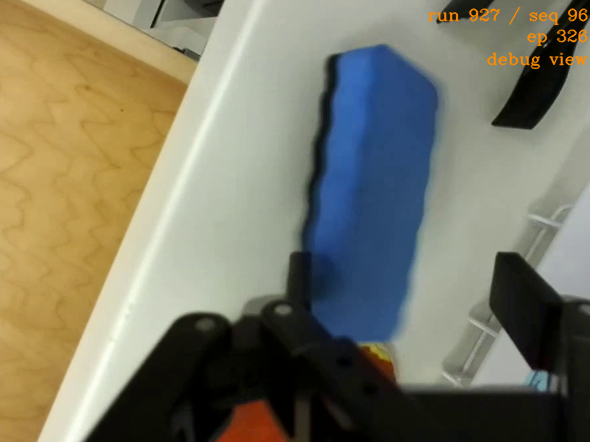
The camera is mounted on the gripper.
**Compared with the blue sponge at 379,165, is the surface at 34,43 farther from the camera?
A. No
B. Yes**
B.

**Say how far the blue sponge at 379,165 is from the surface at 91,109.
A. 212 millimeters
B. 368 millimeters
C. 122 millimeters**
A.

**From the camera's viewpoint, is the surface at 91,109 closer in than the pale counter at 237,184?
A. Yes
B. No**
B.

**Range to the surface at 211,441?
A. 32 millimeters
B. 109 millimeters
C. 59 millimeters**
B.

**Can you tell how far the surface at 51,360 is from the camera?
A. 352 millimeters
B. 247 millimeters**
A.

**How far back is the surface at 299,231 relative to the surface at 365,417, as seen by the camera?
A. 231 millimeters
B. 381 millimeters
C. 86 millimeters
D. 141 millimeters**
D.

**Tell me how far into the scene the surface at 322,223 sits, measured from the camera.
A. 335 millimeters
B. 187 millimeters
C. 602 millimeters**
B.

